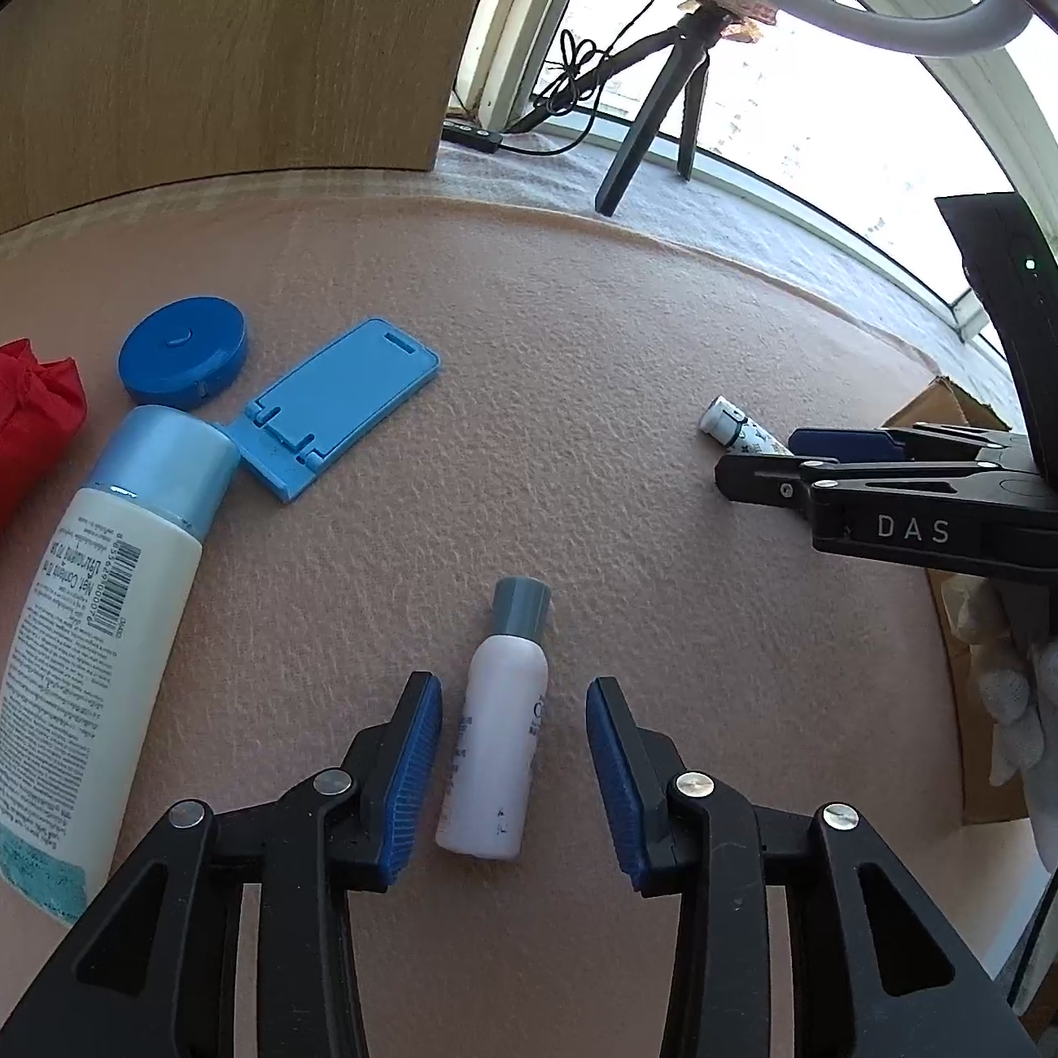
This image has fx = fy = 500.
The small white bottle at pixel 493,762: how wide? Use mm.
20mm

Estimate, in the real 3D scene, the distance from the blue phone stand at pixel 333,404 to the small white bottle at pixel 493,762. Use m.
0.118m

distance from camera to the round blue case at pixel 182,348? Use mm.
133mm

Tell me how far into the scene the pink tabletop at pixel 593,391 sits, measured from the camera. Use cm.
18.9cm

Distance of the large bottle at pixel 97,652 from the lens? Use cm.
8.3cm

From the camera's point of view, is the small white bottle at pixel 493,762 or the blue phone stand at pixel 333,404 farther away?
The blue phone stand

